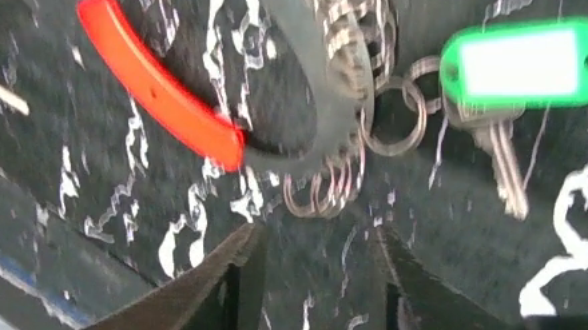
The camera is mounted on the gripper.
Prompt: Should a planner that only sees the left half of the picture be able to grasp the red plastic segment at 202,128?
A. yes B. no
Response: A.

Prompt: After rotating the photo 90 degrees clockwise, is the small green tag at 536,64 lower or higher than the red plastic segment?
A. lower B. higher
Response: A.

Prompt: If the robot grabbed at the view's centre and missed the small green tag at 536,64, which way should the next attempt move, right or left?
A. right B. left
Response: A.

